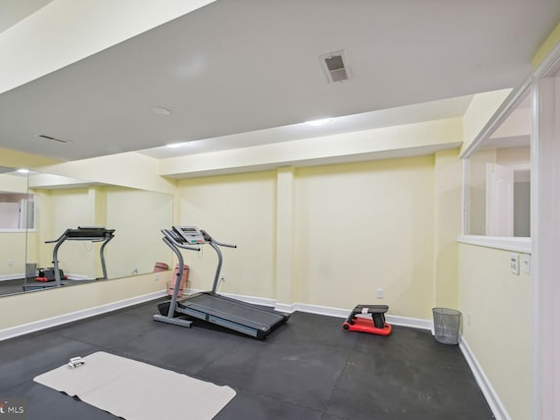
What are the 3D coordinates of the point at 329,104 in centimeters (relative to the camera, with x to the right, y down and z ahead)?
(40, -85, 227)

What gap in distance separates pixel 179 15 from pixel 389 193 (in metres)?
3.53

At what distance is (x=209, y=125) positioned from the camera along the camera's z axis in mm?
2750

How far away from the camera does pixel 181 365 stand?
274 cm

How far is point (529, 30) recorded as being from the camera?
140cm

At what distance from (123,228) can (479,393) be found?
5.30 m

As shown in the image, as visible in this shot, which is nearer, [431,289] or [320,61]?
[320,61]

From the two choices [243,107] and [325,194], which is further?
[325,194]

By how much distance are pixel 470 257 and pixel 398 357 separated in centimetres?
130

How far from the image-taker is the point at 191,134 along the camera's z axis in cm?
303

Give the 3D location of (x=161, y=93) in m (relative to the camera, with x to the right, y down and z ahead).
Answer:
(-0.89, -0.87, 2.07)

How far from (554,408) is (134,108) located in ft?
10.9

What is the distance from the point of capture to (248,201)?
199 inches

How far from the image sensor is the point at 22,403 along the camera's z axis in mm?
2085

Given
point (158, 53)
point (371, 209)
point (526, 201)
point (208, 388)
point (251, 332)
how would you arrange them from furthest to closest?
point (371, 209)
point (251, 332)
point (208, 388)
point (526, 201)
point (158, 53)

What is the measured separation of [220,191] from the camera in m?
5.33

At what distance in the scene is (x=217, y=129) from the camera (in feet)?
9.44

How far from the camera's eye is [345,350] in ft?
10.2

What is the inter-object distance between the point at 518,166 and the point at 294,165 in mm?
2841

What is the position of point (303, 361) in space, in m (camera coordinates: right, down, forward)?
(0.24, 1.55, 2.87)

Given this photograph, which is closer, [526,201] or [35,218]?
[526,201]

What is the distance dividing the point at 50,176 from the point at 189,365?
3.40m

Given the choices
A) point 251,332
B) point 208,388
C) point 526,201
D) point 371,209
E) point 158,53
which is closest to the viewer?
point 158,53
